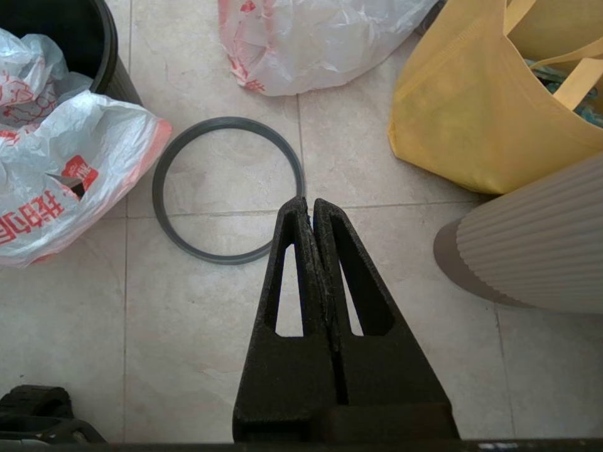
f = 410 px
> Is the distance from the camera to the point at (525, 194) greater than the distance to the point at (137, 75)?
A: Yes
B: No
B
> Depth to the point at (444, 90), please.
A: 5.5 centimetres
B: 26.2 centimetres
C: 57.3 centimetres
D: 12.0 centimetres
C
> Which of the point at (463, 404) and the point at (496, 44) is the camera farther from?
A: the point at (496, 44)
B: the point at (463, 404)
B
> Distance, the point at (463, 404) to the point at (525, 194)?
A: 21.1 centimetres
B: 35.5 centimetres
B
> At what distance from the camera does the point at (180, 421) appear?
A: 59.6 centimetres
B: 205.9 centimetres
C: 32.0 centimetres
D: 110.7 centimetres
A
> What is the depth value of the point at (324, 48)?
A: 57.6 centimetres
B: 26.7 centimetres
A
